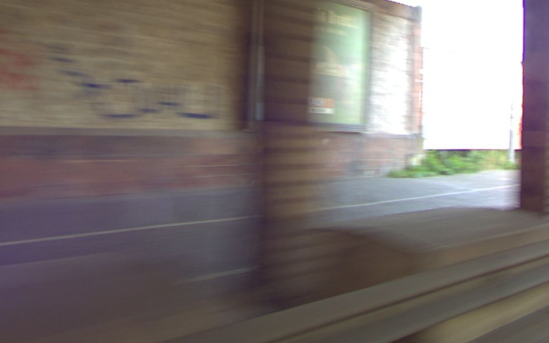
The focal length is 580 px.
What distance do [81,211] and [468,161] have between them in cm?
1178

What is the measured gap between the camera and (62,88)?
854 centimetres

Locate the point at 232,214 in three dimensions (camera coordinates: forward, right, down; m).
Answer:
(7.78, -0.57, 0.55)

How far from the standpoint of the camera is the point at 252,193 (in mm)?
10002

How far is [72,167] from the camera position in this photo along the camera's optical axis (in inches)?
339

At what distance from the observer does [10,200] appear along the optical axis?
7994 millimetres

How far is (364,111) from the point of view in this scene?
527 inches

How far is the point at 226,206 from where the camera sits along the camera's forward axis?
847cm

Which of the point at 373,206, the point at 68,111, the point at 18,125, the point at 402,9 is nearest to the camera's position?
the point at 18,125

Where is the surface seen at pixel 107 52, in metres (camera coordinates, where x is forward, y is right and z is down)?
(9.00, -2.67, -1.82)

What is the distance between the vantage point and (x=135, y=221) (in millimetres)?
7016

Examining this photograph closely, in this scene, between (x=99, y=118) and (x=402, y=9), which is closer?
(x=99, y=118)

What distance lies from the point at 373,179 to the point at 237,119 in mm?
3643

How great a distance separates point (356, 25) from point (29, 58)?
741 centimetres

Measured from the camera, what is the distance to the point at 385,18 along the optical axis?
13954 mm

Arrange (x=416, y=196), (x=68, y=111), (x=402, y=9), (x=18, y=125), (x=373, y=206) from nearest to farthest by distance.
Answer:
(x=18, y=125) < (x=68, y=111) < (x=373, y=206) < (x=416, y=196) < (x=402, y=9)

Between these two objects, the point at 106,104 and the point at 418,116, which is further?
the point at 418,116

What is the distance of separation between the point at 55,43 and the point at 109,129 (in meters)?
1.51

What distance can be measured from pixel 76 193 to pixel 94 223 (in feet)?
6.79

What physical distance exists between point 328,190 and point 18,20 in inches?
234

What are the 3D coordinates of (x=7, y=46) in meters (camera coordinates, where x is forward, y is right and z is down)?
(7.91, -3.79, -1.70)

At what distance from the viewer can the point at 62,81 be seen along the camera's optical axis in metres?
8.53

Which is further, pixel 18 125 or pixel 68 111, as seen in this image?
pixel 68 111
